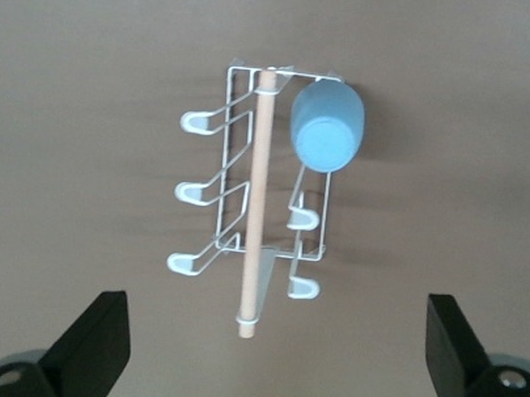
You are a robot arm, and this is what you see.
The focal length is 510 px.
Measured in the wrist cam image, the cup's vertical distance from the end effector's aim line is 4.3 centimetres up.
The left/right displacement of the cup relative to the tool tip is 2.6 centimetres to the right.
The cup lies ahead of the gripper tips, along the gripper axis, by 28.4 centimetres.
